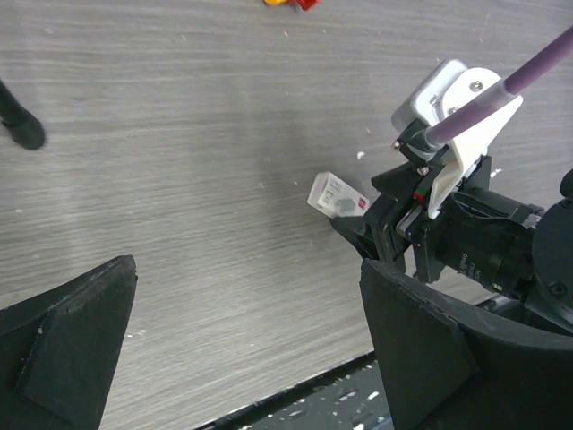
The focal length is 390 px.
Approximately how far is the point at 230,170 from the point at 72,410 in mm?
229

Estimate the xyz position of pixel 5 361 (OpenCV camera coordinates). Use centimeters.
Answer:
(-5.2, 2.7, 6.6)

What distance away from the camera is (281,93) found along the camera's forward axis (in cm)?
33.4

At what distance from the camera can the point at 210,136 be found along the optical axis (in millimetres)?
296

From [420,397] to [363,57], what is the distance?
1.169 ft

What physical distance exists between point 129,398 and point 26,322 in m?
0.217

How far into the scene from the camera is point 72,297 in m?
0.094

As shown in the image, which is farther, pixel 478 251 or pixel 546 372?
pixel 478 251

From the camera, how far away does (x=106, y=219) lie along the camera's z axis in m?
0.253

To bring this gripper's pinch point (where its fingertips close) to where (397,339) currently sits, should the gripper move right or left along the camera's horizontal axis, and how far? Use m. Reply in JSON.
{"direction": "right", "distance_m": 0.048}

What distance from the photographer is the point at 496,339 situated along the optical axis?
7.1 centimetres

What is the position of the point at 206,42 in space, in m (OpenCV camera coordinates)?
(-0.063, -0.134, 0.296)

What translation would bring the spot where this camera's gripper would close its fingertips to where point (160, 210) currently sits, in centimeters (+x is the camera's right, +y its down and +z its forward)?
(-7.5, -2.2, 12.5)

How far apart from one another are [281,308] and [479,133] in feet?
0.667

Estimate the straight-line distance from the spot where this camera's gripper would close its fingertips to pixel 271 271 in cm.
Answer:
17.9

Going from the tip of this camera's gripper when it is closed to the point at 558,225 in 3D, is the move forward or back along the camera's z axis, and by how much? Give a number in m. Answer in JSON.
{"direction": "forward", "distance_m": 0.030}

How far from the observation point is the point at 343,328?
0.367m

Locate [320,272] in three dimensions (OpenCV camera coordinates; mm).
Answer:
(30, 52, 354)

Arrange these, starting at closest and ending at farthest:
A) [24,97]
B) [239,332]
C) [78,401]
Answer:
[78,401], [24,97], [239,332]

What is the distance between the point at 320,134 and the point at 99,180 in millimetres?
195

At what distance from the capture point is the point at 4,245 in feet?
0.719

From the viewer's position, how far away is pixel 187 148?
28.6 cm

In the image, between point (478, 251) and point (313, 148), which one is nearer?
point (478, 251)

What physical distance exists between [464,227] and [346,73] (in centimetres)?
19.8

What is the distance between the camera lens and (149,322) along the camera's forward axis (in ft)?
0.878

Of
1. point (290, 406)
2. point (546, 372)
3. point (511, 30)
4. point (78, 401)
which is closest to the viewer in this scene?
point (546, 372)

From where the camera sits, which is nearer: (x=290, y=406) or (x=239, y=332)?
(x=239, y=332)
